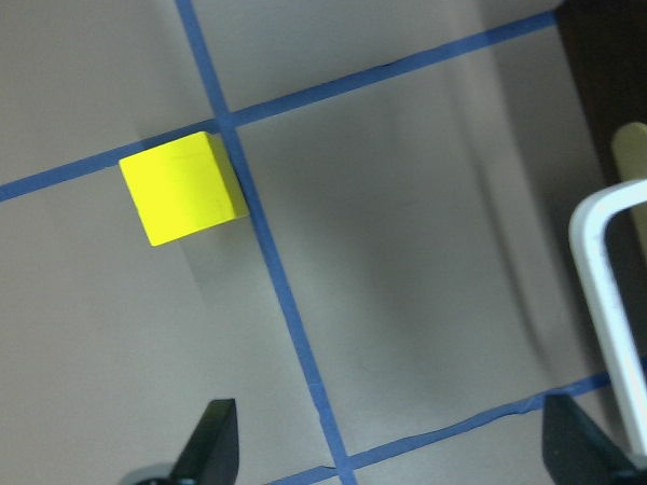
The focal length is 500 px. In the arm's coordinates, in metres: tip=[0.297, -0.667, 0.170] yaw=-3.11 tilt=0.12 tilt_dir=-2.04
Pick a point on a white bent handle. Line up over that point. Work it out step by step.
White bent handle: at (593, 215)
Where the gripper would land: (354, 313)
Offset right in the image ≈ 0.080 m
Offset up in the image ≈ 0.060 m
Image right, in the arm's axes = (cos(yaw), sin(yaw)) = (cos(-3.11), sin(-3.11)) = (-1.000, -0.032)
Image up, in the arm's axes = (-sin(yaw), cos(yaw)) = (0.032, -1.000)
Move = offset right * image right + offset up * image up = 0.080 * (-1.000, -0.032) + 0.060 * (0.032, -1.000) = (-0.078, -0.063) m
New position = tip + move = (0.297, -0.667) + (-0.078, -0.063) = (0.219, -0.730) m
Length of the move = sqrt((-0.078)^2 + (-0.063)^2) = 0.100 m
Lined up already (within 0.02 m)? 0.100 >= 0.02, so no
